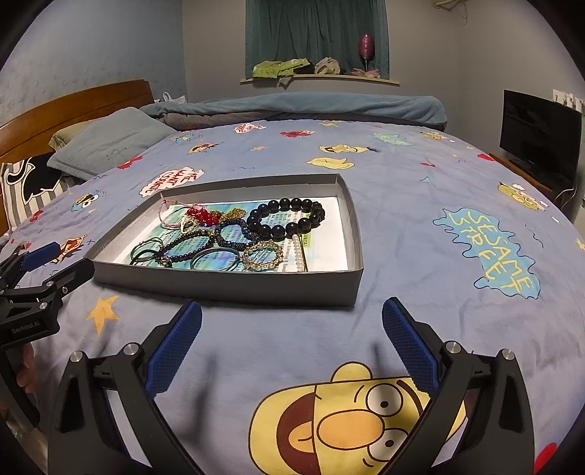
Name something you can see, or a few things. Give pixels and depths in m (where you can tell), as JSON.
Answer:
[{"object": "gold bead ring bracelet", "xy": [261, 256]}, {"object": "black bead bracelet", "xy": [287, 219]}, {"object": "shallow grey cardboard box", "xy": [227, 289], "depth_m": 0.156}, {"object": "white pearl strand", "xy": [300, 252]}]

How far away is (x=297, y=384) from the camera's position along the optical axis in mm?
116

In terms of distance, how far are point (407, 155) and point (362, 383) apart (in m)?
0.54

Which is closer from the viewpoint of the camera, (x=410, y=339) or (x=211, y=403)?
(x=410, y=339)

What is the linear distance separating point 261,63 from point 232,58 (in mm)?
319

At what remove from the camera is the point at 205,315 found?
0.519 feet

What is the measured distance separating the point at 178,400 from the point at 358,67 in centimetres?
305.7

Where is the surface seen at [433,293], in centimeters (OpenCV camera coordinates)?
(11.7, 4.4, 15.3)

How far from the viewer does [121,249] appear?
245 mm

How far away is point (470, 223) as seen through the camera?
0.22 metres

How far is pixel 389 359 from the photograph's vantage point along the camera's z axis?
0.376 ft

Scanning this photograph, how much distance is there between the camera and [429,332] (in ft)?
0.24

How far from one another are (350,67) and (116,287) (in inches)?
117.84

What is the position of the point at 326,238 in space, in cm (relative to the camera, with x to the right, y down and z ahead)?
(3.7, -0.1, 22.6)

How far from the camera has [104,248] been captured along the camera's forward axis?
0.705ft

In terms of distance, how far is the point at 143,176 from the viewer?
526 mm

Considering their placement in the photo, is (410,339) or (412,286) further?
(412,286)

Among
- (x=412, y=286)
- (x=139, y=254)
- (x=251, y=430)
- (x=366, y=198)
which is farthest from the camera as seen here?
(x=366, y=198)
